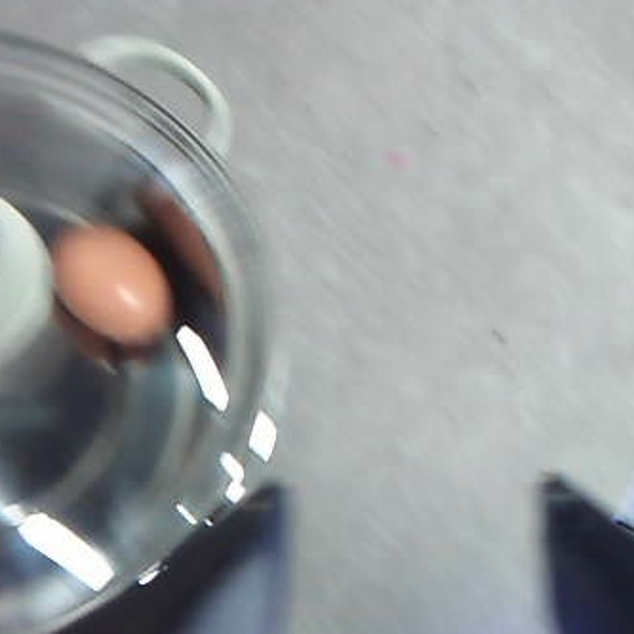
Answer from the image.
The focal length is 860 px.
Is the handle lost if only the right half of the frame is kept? yes
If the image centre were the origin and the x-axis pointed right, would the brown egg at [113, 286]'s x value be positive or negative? negative
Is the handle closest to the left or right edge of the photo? left
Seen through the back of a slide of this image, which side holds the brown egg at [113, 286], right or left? right
